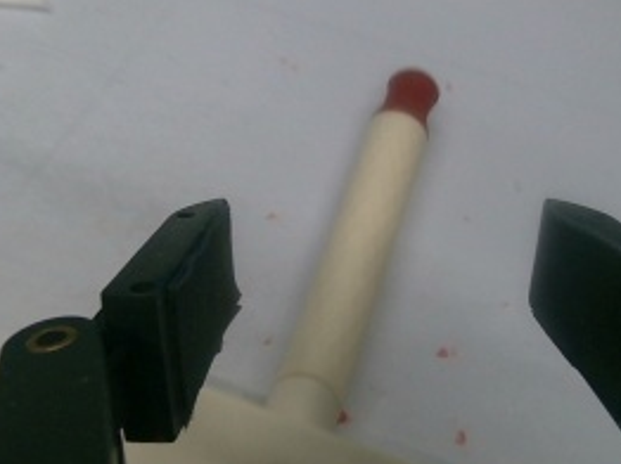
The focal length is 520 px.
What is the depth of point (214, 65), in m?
0.224
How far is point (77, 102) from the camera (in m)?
0.202
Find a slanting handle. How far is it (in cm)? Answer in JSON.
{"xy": [316, 368], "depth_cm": 15.3}
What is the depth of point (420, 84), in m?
0.217
